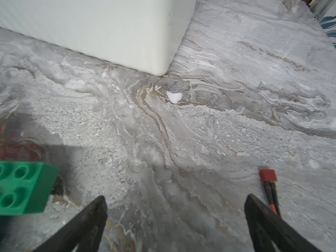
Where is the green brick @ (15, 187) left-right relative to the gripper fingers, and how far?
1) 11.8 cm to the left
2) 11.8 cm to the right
1) 11.8 cm to the left
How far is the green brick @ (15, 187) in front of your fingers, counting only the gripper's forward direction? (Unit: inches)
0.3 in
